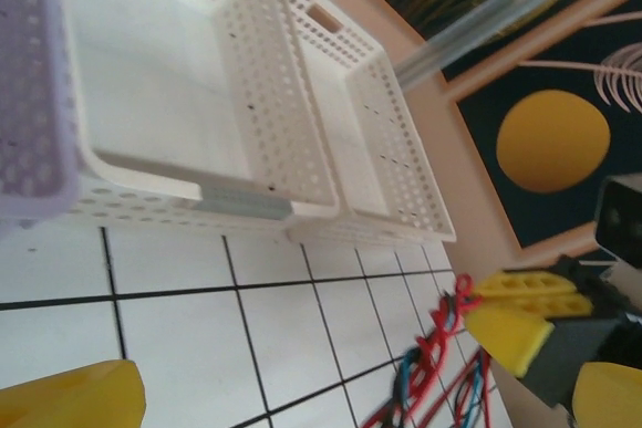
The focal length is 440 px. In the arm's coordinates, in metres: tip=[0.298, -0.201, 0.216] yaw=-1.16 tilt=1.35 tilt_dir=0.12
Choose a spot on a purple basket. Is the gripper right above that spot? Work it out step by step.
Purple basket: pixel (38, 152)
Where the gripper would land: below the picture
Gap right in the picture ≈ -0.066 m
Gap up in the picture ≈ 0.126 m
Picture right, in the arm's axes = (cos(yaw), sin(yaw)) = (cos(-1.16), sin(-1.16)) = (0.399, -0.917)
Picture up, in the arm's axes = (-sin(yaw), cos(yaw)) = (0.917, 0.399)
Move = gap right × picture right + gap up × picture up = -0.066 × (0.399, -0.917) + 0.126 × (0.917, 0.399) = (0.089, 0.111) m
Target = tip + move = (0.298, -0.201) + (0.089, 0.111) = (0.387, -0.090) m
Distance to move = √(0.089² + 0.111²) = 0.142 m
Lined up (within 0.02 m)? 0.142 ≥ 0.02, so no
